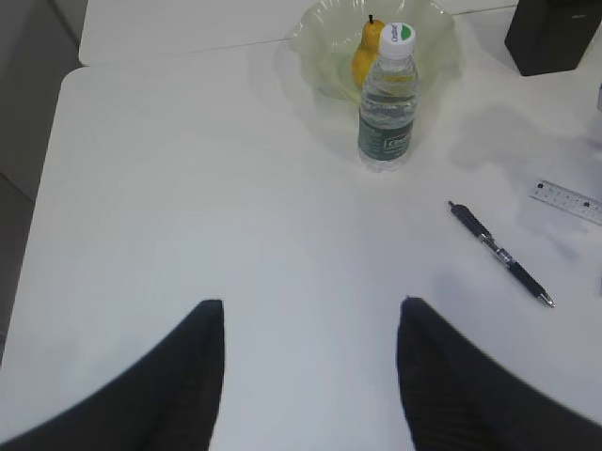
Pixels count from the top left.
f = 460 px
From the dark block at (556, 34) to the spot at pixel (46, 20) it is 120.6 cm.
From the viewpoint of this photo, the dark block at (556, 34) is 56.1 cm away.
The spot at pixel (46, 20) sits 121.8 cm from the camera.
